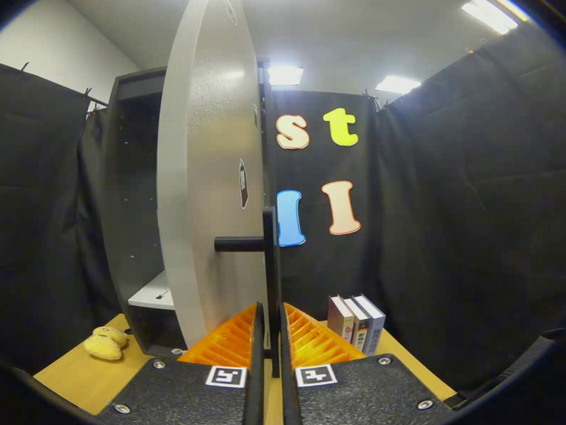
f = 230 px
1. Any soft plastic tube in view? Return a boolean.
false
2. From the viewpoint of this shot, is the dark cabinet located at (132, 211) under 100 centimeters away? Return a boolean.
true
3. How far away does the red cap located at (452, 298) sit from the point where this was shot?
red cap not visible
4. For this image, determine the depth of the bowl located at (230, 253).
not visible
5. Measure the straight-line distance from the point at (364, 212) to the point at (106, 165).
117.9 centimeters
